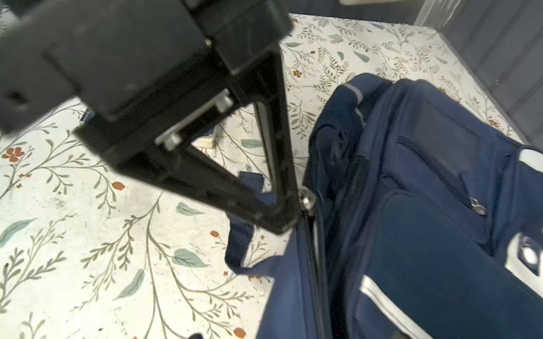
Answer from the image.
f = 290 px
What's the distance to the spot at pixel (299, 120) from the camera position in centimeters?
37.1 cm.
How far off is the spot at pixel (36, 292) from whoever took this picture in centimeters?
22.9 cm.
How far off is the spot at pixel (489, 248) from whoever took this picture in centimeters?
25.0 cm.
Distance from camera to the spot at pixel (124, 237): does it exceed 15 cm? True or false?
True.
